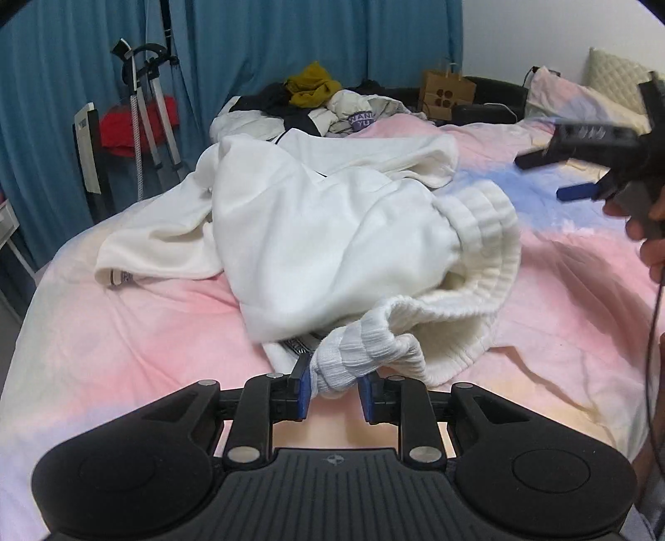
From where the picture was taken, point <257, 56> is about 120.2 cm away.
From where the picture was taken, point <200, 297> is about 30.9 cm away.
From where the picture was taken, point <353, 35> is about 126.7 cm away.
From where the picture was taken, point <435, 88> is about 141.0 cm away.
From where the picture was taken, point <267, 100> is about 117.5 cm away.
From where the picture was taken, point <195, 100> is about 122.2 cm away.
